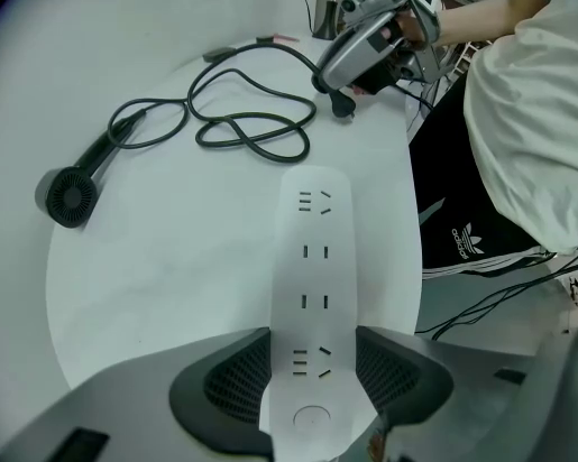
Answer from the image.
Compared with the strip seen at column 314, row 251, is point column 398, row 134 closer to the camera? no
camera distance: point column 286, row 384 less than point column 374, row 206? yes
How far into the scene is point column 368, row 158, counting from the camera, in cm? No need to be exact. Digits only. 17
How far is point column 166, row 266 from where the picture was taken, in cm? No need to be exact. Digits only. 14
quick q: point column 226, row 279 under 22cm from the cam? yes
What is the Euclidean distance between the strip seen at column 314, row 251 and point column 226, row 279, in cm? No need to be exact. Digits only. 8
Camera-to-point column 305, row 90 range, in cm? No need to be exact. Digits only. 22
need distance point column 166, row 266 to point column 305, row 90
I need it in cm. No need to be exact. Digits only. 29
